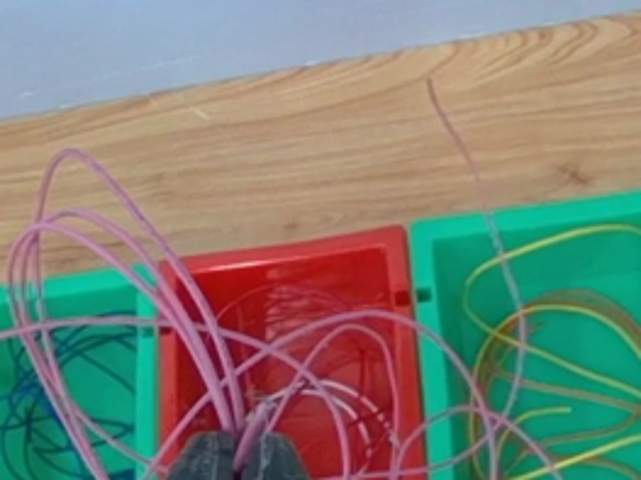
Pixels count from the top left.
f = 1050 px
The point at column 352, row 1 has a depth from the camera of 559 millimeters.
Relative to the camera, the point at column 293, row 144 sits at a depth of 600 millimeters.
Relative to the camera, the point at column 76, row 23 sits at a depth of 569 millimeters.
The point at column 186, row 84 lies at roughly 631 millimeters from the camera.
